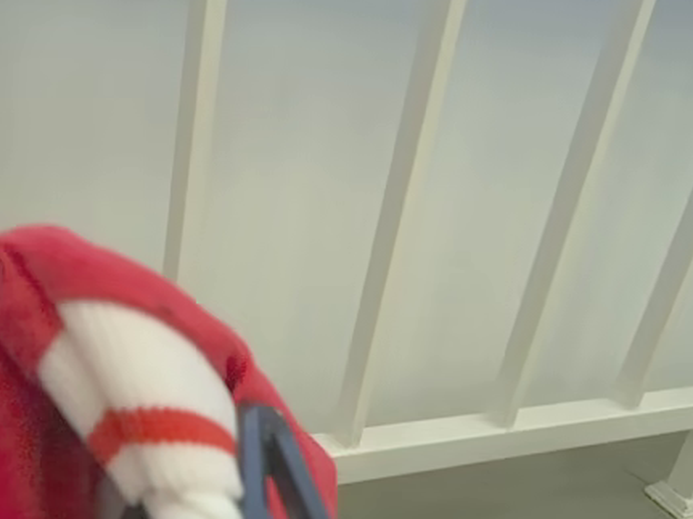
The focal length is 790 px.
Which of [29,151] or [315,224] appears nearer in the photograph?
[29,151]

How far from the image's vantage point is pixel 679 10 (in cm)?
88.8

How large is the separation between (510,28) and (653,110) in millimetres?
176

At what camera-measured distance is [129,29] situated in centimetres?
75.8

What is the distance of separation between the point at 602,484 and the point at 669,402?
207 millimetres

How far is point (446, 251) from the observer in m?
1.04

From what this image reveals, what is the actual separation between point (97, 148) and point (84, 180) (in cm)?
3.5

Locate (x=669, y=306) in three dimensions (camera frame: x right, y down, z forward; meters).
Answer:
(0.332, 0.053, 0.900)

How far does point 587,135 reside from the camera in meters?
0.76

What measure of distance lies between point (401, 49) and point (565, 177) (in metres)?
0.26

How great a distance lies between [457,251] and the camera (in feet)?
3.46

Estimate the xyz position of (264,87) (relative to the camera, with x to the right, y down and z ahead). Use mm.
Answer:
(-88, -178, 855)

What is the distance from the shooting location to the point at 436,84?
65.1 centimetres

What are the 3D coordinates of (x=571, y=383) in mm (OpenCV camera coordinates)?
(266, 153, 1002)

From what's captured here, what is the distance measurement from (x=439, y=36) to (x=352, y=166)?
329mm

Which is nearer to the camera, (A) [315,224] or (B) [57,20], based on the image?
(B) [57,20]

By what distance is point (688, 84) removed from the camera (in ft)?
3.03

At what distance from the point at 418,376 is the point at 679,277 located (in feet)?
1.08

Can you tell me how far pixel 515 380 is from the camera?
0.82 m

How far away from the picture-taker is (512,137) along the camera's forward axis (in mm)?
1029
